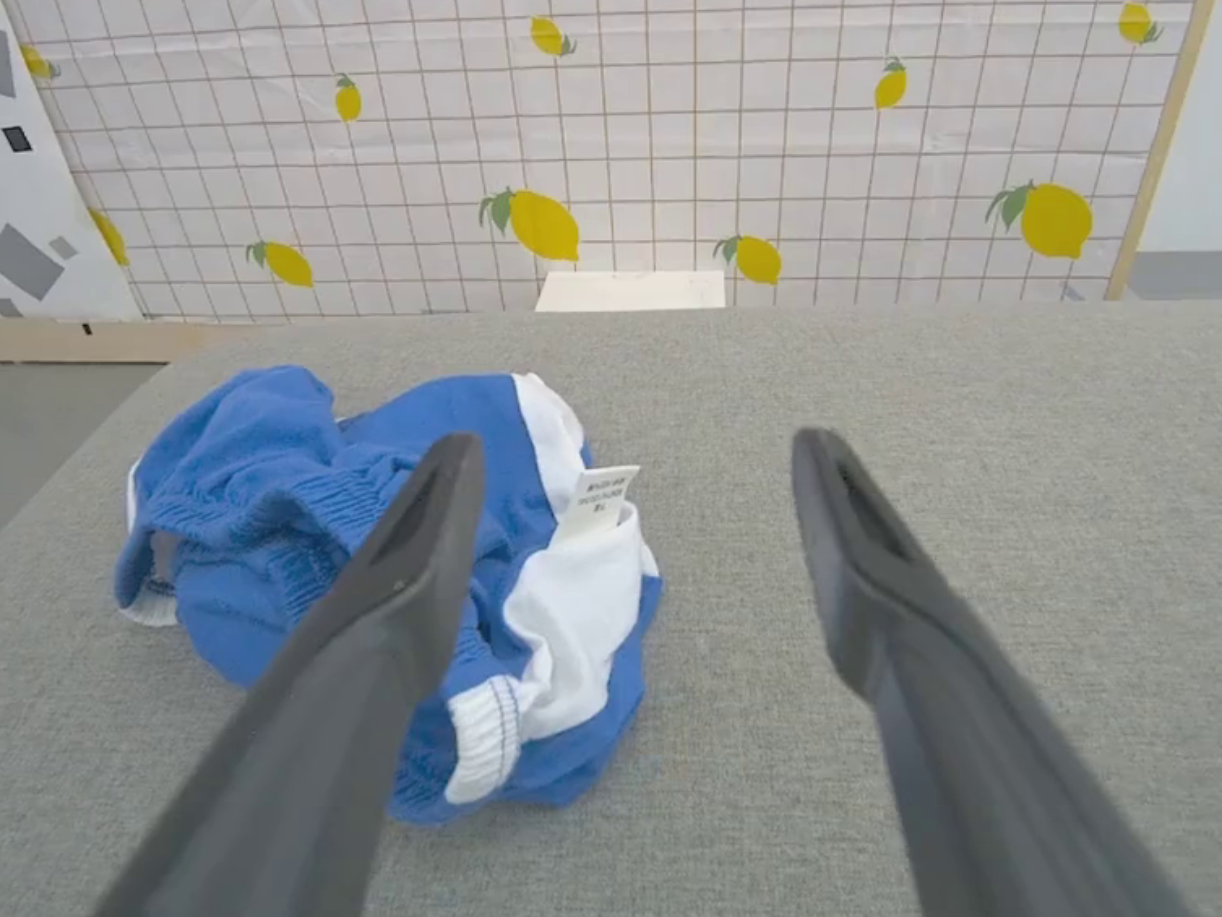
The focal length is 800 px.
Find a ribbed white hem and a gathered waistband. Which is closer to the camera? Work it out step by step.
Ribbed white hem: pixel (481, 713), depth ~ 18.7 cm
Gathered waistband: pixel (286, 502), depth ~ 22.5 cm
Comparison: 18.7 < 22.5
Closer to the camera: ribbed white hem
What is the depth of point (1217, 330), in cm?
40.4
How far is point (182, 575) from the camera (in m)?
0.238
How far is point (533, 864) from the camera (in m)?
0.213
